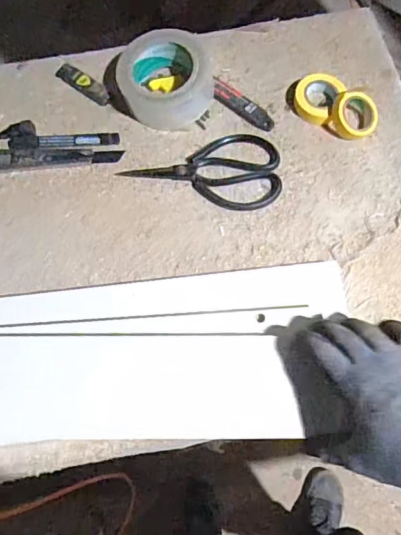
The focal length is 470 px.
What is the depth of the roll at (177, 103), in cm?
58.7
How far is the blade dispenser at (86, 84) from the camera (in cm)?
60.7
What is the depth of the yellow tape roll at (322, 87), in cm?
59.1
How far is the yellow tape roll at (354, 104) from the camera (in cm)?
57.9
